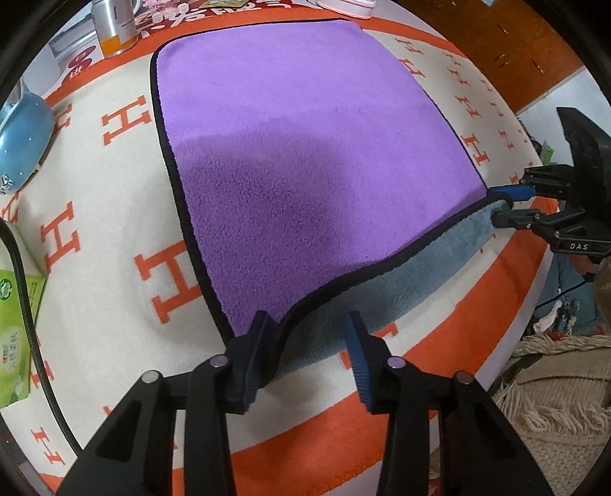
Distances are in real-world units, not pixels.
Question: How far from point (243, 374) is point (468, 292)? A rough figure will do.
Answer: ~20 cm

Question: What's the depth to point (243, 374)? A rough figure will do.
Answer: ~7 cm

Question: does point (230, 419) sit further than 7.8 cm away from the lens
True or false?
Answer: true

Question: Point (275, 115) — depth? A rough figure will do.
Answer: ~15 cm

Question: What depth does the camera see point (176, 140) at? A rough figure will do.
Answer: ~13 cm

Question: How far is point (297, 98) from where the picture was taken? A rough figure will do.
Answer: ~16 cm

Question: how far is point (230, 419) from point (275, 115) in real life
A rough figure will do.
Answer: ~21 cm

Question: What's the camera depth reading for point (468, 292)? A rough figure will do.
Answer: ~17 cm

